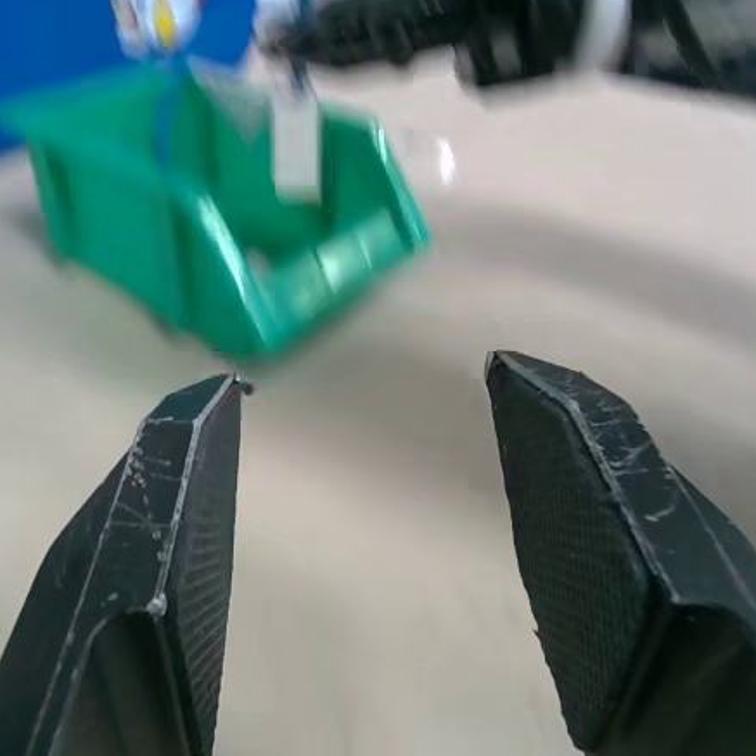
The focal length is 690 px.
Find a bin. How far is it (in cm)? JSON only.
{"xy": [203, 256], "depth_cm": 24.8}
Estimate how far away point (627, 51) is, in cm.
21.7
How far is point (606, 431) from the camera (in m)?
0.072
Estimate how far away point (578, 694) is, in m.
0.072
